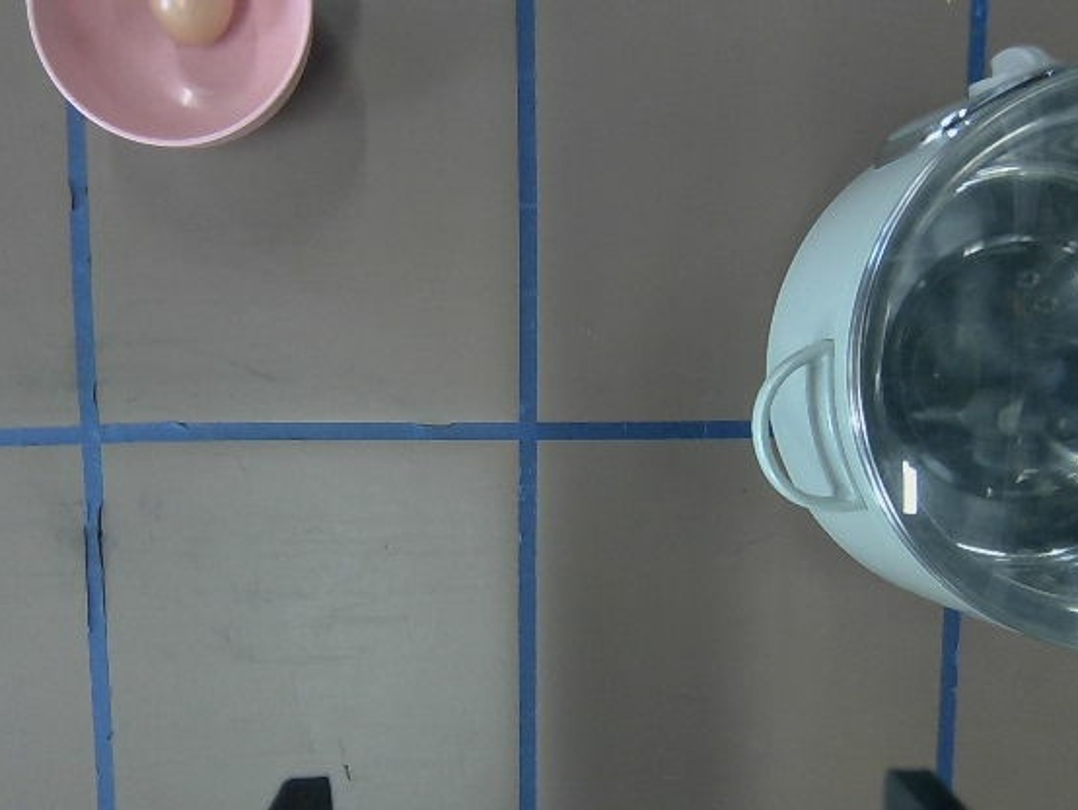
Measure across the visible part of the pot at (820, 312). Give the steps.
Real size ≈ 21.5 cm
Edges: (949, 108), (949, 610)
Apparent size = 610 - 108 = 502 px
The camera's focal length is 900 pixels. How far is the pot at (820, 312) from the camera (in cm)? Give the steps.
Depth = focal length * real size / apparent size = 900 * 21.5 / 502 = 38.5 cm
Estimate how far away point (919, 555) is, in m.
0.368
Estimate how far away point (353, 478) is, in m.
0.500
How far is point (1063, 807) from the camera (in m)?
0.522
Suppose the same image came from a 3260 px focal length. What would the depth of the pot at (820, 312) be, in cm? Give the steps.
Depth = focal length * real size / apparent size = 3260 * 21.5 / 502 = 139.6 cm
